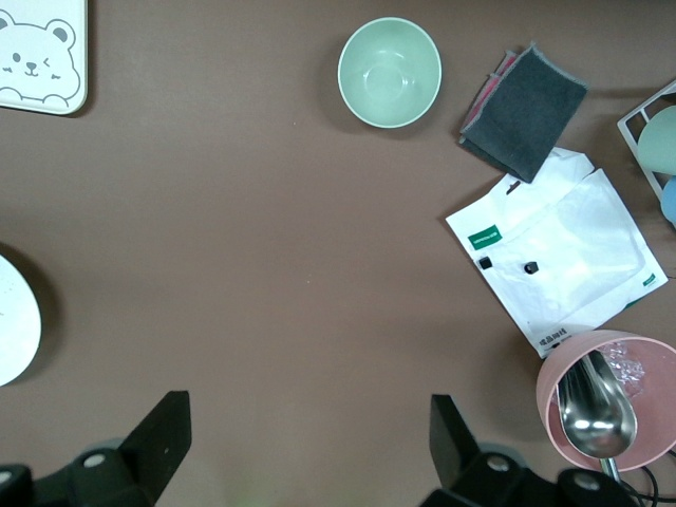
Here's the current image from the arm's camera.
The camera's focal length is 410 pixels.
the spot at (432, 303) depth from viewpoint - 59 centimetres
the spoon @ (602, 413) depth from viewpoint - 55 centimetres
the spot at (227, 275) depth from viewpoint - 57 centimetres
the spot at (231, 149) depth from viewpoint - 53 centimetres
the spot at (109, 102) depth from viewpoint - 52 centimetres
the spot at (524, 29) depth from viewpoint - 51 centimetres
